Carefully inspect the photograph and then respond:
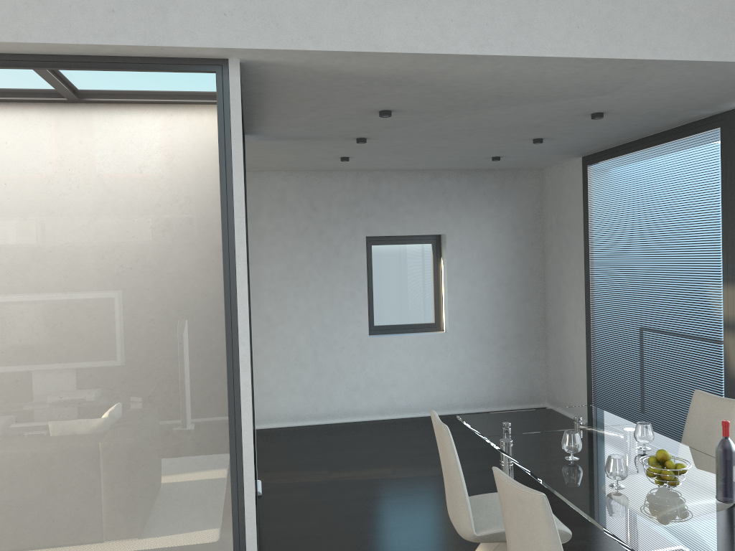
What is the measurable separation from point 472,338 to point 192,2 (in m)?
5.12

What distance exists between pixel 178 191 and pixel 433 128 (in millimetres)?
2325

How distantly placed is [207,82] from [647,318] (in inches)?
163

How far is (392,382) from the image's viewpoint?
6.96 m

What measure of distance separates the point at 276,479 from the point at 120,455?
2.41 metres

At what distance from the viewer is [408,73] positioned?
3.26m

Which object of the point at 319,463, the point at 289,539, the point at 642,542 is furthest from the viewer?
the point at 319,463

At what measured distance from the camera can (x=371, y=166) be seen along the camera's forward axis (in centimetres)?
656

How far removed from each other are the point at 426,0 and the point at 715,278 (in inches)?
120

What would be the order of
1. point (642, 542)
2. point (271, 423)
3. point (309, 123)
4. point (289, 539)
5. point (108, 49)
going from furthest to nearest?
point (271, 423) → point (309, 123) → point (289, 539) → point (108, 49) → point (642, 542)

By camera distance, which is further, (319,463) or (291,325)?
(291,325)

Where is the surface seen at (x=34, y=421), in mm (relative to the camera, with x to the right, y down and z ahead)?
(-1480, 649, 2826)

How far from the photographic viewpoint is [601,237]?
238 inches

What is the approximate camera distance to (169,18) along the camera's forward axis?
8.99 feet

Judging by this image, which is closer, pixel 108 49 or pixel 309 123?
pixel 108 49

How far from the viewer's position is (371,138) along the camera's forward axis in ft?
16.4

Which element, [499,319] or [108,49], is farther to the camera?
[499,319]

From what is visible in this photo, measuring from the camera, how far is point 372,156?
5.91 meters

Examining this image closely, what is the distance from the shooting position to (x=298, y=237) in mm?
6741

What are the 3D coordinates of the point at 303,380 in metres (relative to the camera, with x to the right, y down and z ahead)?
(-0.68, 1.12, 6.78)

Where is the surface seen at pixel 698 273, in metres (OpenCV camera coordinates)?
(2.45, -0.01, 4.71)

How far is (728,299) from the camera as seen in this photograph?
443 cm

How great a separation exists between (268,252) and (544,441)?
3.97 meters
